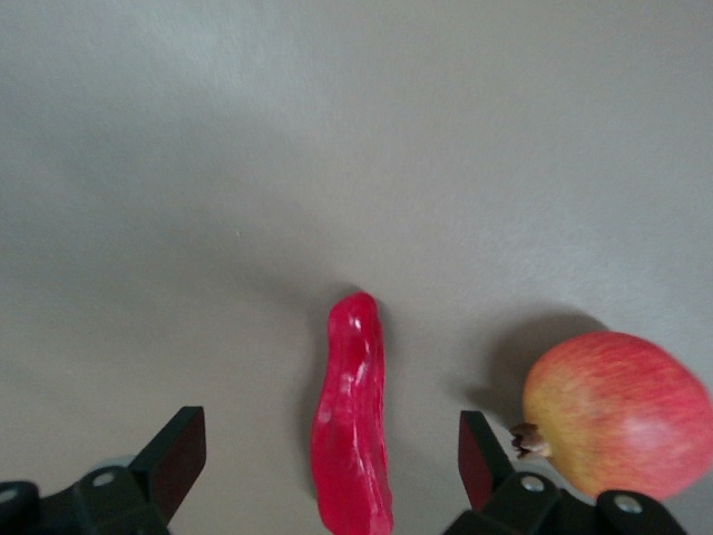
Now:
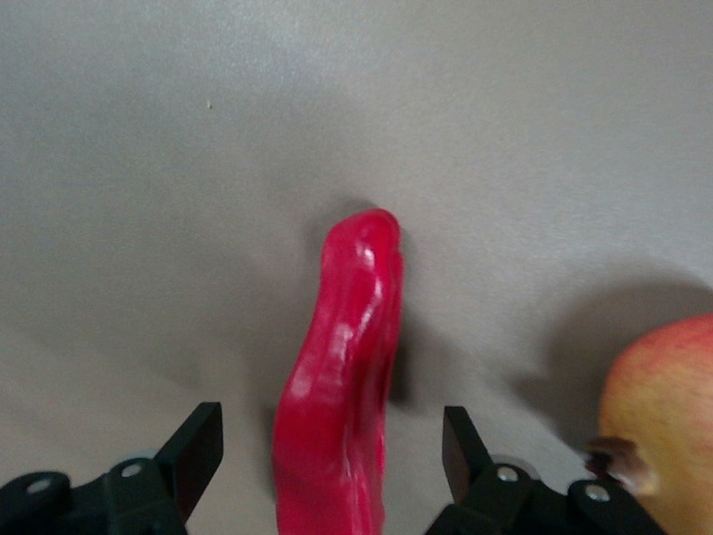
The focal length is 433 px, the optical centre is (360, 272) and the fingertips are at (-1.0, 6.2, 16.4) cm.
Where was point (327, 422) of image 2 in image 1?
[345, 437]
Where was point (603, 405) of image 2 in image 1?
[522, 402]
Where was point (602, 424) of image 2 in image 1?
[522, 415]
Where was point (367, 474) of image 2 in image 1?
[375, 467]
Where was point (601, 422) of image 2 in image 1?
[522, 414]
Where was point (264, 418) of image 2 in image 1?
[299, 438]
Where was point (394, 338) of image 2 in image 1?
[381, 375]
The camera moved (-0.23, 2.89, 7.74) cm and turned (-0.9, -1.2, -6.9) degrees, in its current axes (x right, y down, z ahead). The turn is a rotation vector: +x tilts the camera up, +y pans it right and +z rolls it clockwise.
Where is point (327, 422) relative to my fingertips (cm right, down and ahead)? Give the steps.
In image 1: (345, 437)
Lens distortion: small
Corrected for the turn = (345, 437) rotated by (0.9, 1.2, 6.9) degrees = (335, 427)
Disparity in x = 335 - 327 = 8 px, too small to triangulate
Depth by eye ≈ 13.5 cm
Right of the camera = (x - centre x) · depth / focal length = (327 - 360) · 13.5 / 433 = -1.0 cm
Down from the camera = (y - centre y) · depth / focal length = (422 - 272) · 13.5 / 433 = 4.7 cm
From the fingertips = (right, down, depth) - fingertips = (-1.0, 4.7, 13.5) - (-1.0, 6.2, 16.4) = (0.0, -1.5, -2.9) cm
Between the fingers? maybe
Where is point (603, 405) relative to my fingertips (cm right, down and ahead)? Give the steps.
In image 1: (522, 402)
Lens distortion: small
Corrected for the turn = (522, 402) rotated by (0.9, 1.2, 6.9) degrees = (515, 415)
Disparity in x = 515 - 603 = -88 px
Pixels from centre = 515 - 360 = 155 px
Depth = (focal length · move right - pixels from centre · move ahead) / disparity = (433 · (-0.23) - 155 · 7.74) / (-88) = (-99.59 - 1199.7) / (-88) = -1299.29 / (-88) = 14.8 cm
Right of the camera = (x - centre x) · depth / focal length = (603 - 360) · 14.8 / 433 = 8.3 cm
Down from the camera = (y - centre y) · depth / focal length = (405 - 272) · 14.8 / 433 = 4.5 cm
From the fingertips = (right, down, depth) - fingertips = (8.3, 4.5, 14.8) - (-1.0, 6.2, 16.4) = (9.3, -1.7, -1.6) cm
Between the fingers? no
